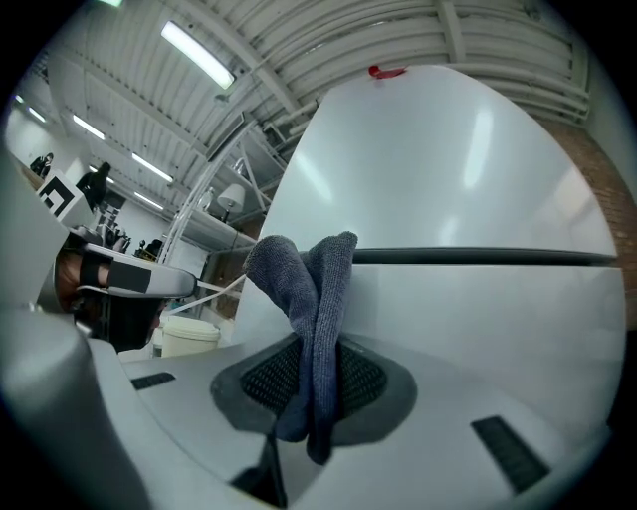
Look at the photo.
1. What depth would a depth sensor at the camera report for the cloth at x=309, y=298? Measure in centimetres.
Relative to the camera, the cloth at x=309, y=298 sits at a depth of 9.7 cm.
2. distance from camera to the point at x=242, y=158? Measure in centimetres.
The point at x=242, y=158 is at a depth of 103.9 cm.
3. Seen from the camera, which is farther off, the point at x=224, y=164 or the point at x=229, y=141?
From the camera's viewpoint, the farther of the point at x=224, y=164 and the point at x=229, y=141 is the point at x=229, y=141.
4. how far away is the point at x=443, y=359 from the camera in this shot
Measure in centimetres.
The point at x=443, y=359 lies at roughly 7.1 cm from the camera.
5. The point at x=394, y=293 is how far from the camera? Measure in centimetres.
The range from the camera to the point at x=394, y=293 is 10.3 cm.
